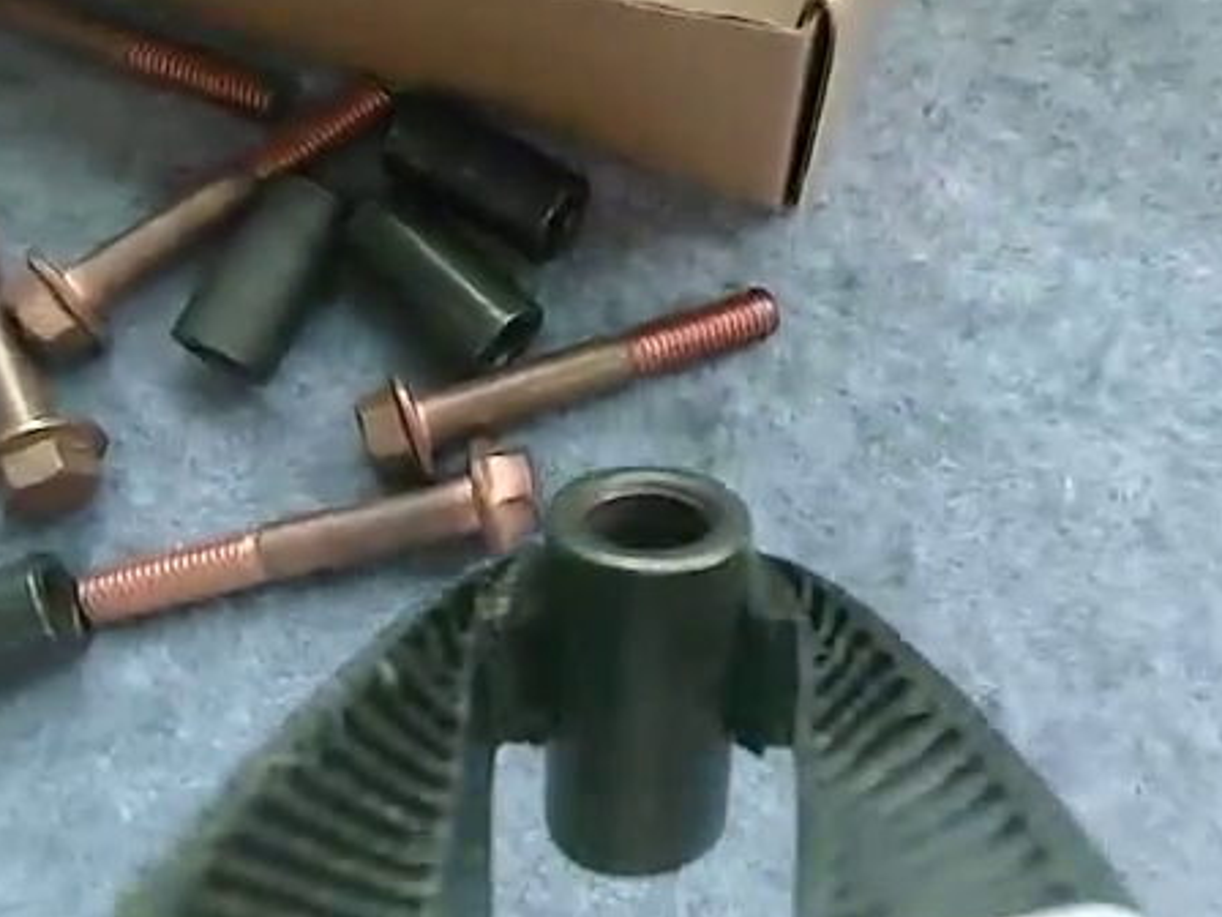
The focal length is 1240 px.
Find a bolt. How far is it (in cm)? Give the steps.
Location: (402, 427)
Edges: (364, 440), (766, 338)
Size in the image = √((766 − 364)² + (440 − 338)²) = 415 px
Physical size ≈ 7.2 cm
Distance from the camera = focal length × physical size ÷ size in the image = 1240 × 7.2 ÷ 415 = 21.5 cm
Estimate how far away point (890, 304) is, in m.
0.231
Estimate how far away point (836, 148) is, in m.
0.243
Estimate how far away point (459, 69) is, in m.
0.222
